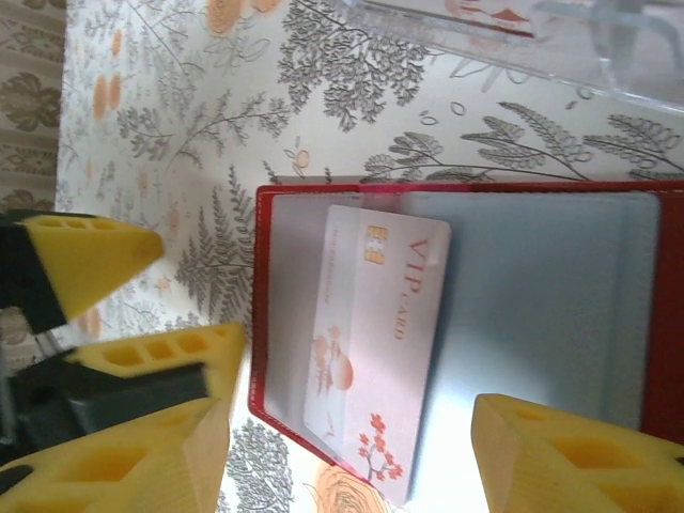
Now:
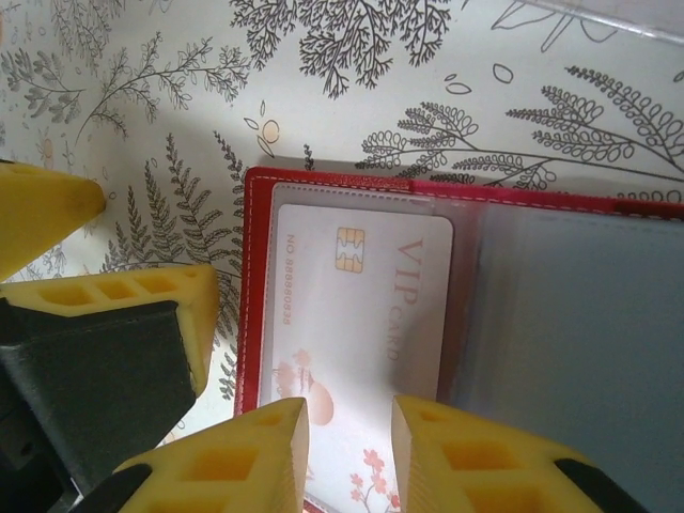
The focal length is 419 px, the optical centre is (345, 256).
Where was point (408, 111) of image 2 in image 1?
[396, 139]
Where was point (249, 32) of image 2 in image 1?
[290, 87]
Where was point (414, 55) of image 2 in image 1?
[400, 98]
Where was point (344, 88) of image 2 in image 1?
[353, 124]
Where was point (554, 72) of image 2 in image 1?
[491, 106]
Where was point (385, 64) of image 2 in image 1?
[381, 106]
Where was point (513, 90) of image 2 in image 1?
[465, 120]
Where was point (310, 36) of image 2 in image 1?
[331, 88]
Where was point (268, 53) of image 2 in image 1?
[303, 102]
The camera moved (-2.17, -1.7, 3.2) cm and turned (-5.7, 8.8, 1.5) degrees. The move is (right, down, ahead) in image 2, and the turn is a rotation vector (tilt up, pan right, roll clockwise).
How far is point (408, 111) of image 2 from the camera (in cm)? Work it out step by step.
In image 1: (396, 139)
Lens distortion: small
With the camera's turn undone = (396, 139) rotated by (5.7, -8.8, -1.5) degrees = (328, 93)
Disparity in x = 328 - 408 = -80 px
Pixels from centre = 328 - 345 = -17 px
Depth = (focal length · move right - pixels from centre · move ahead) / disparity = (419 · (-2.17) - (-17) · 3.2) / (-80) = (-909.23 - (-54.4)) / (-80) = -854.83 / (-80) = 10.7 cm
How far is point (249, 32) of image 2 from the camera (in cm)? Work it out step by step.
In image 1: (290, 87)
Lens distortion: small
With the camera's turn undone = (290, 87) rotated by (5.7, -8.8, -1.5) degrees = (213, 32)
Disparity in x = 213 - 249 = -36 px
Pixels from centre = 213 - 345 = -132 px
Depth = (focal length · move right - pixels from centre · move ahead) / disparity = (419 · (-2.17) - (-132) · 3.2) / (-36) = (-909.23 - (-422.4)) / (-36) = -486.83 / (-36) = 13.5 cm
